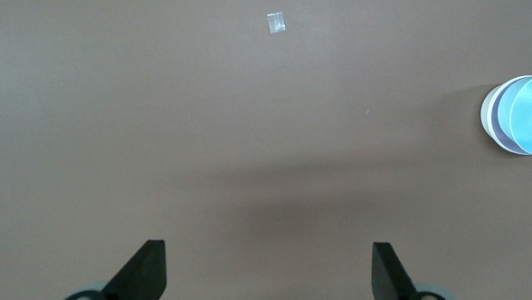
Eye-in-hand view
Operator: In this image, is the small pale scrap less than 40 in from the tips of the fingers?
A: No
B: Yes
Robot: B
